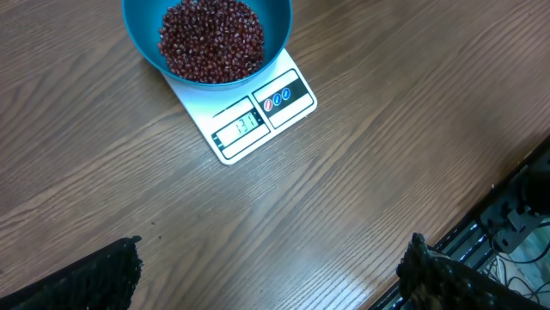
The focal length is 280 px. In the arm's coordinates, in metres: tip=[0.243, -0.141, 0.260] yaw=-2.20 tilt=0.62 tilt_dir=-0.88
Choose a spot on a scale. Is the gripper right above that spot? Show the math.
Scale: pixel (258, 120)
Spot straight below the gripper: (238, 211)
Gap right in the image ≈ 0.021 m
Gap up in the image ≈ 0.116 m
Image right, in the arm's axes = (cos(yaw), sin(yaw)) = (cos(-2.20), sin(-2.20)) = (-0.589, -0.808)
Image up, in the arm's axes = (-sin(yaw), cos(yaw)) = (0.808, -0.589)
Move = gap right · image right + gap up · image up = 0.021 · (-0.589, -0.808) + 0.116 · (0.808, -0.589) = (0.081, -0.085) m
Target = tip + move = (0.243, -0.141) + (0.081, -0.085) = (0.324, -0.226) m
Distance to move = √(0.081² + (-0.085)²) = 0.117 m
Lined up (within 0.02 m)? 0.117 ≥ 0.02, so no
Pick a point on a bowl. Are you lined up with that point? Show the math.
Bowl: pixel (142, 46)
Spot straight below the gripper: (238, 211)
Gap right in the image ≈ -0.102 m
Gap up in the image ≈ 0.163 m
Image right, in the arm's axes = (cos(yaw), sin(yaw)) = (cos(-2.20), sin(-2.20)) = (-0.589, -0.808)
Image up, in the arm's axes = (-sin(yaw), cos(yaw)) = (0.808, -0.589)
Move = gap right · image right + gap up · image up = -0.102 · (-0.589, -0.808) + 0.163 · (0.808, -0.589) = (0.192, -0.014) m
Target = tip + move = (0.243, -0.141) + (0.192, -0.014) = (0.435, -0.155) m
Distance to move = √(0.192² + (-0.014)²) = 0.193 m
Lined up (within 0.02 m)? 0.193 ≥ 0.02, so no
